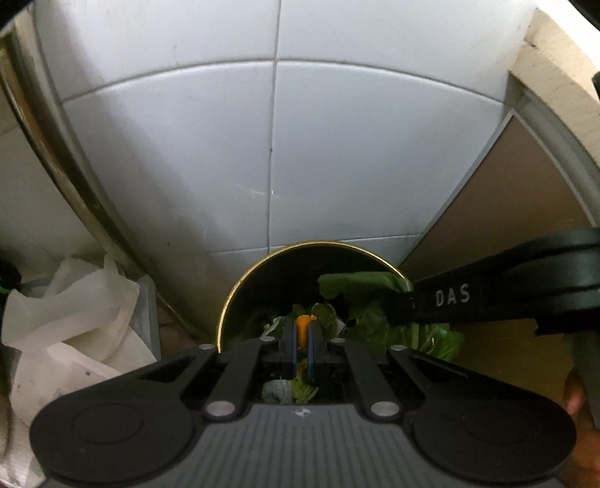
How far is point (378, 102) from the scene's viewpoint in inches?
7.42

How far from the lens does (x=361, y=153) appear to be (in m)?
0.238

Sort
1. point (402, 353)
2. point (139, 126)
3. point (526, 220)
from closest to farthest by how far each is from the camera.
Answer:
point (402, 353) < point (139, 126) < point (526, 220)

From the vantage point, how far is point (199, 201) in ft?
0.834

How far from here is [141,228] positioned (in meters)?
0.263

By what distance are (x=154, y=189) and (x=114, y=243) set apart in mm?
64

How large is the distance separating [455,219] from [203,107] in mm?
304

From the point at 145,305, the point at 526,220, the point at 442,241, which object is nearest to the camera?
the point at 526,220

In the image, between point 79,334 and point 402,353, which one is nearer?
point 402,353

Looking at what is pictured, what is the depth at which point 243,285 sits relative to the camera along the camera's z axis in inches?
10.89

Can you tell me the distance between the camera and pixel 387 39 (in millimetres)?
139

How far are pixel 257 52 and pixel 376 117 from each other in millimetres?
109

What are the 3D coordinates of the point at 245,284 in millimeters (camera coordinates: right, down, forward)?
(-58, 24, 280)

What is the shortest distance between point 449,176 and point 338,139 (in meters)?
0.150

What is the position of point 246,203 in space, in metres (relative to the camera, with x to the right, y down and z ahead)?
(-0.056, -0.057, 0.271)

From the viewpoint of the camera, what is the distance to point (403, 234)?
379mm

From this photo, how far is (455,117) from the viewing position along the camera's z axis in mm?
203

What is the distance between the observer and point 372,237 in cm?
37.3

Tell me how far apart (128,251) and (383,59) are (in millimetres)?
283

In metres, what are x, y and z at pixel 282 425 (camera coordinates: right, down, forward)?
(-0.004, 0.036, 0.053)

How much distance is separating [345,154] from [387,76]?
0.084 metres

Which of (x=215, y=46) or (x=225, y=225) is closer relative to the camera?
(x=215, y=46)
